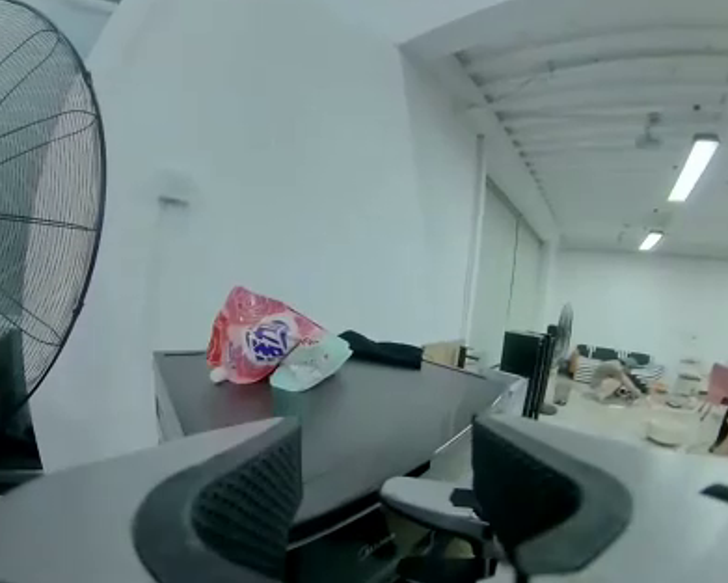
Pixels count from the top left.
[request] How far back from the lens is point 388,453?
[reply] roughly 29.7 cm
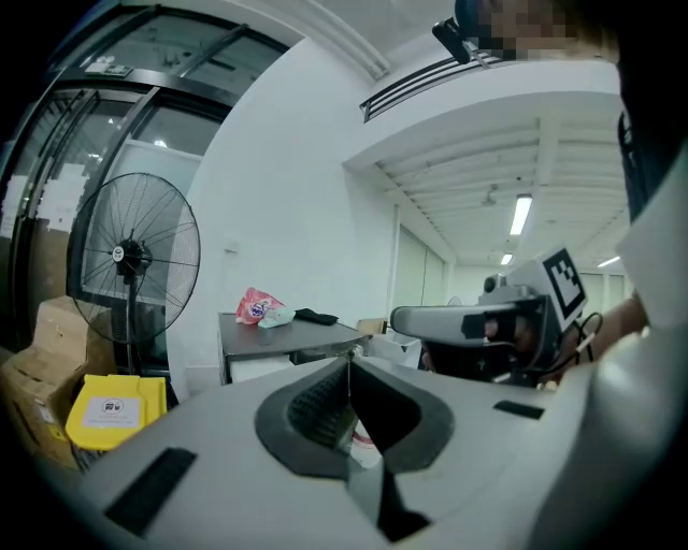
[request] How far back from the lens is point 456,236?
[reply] roughly 333.3 cm
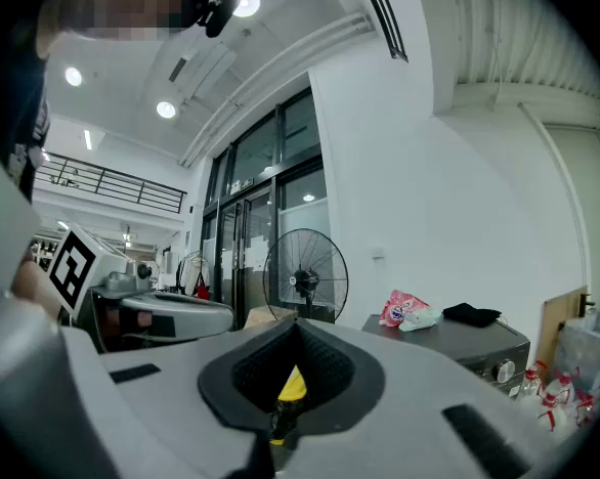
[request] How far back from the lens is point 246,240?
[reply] roughly 249.4 cm
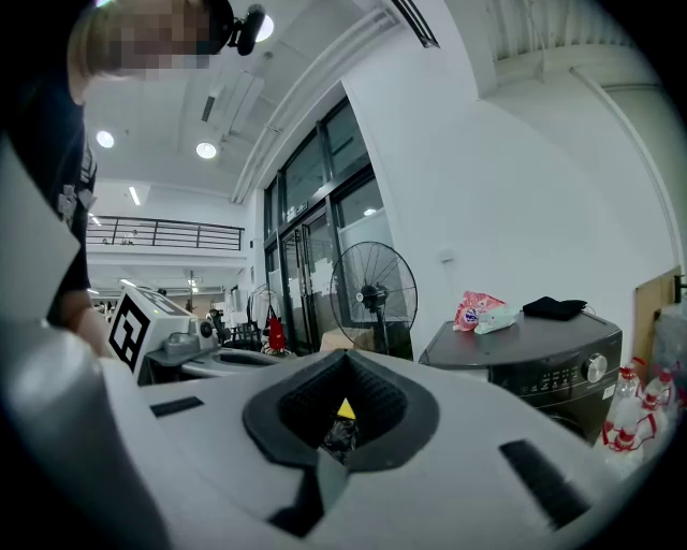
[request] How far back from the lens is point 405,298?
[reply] roughly 124.2 cm
